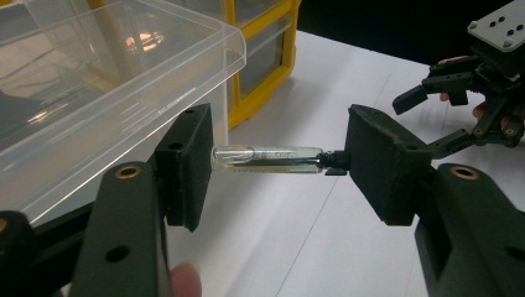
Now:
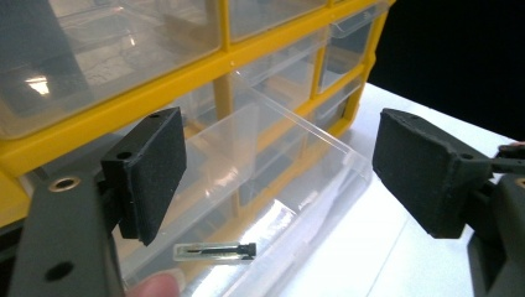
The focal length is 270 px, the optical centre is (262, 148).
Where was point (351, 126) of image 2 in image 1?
[291, 74]
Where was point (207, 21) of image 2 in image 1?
out of view
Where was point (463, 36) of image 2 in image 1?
out of view
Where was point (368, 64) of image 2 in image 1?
[295, 2]
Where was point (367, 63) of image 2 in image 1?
[294, 1]
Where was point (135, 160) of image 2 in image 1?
on the gripper
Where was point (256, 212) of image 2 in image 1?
hidden
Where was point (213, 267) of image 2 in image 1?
hidden
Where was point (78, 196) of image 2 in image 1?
on the gripper
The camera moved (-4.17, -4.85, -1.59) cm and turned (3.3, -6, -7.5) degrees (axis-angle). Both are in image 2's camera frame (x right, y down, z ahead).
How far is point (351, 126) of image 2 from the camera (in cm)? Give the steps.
Same point in image 1: (291, 74)
Lens distortion: small
Corrected for the turn = (291, 74) rotated by (-3.3, 6, 7.5) degrees = (328, 96)
Disparity in y = 96 - 126 = -30 px
Pixels from centre = 96 - 148 = -52 px
Depth = (focal length * move down - pixels from centre * move ahead) / disparity = (270 * (-4.85) - (-52) * (-1.59)) / (-30) = (-1309.5 - 82.68) / (-30) = -1392.18 / (-30) = 46.4 cm
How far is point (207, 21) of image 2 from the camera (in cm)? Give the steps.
Same point in image 1: out of view, so can't triangulate
Estimated depth ~ 15.1 cm
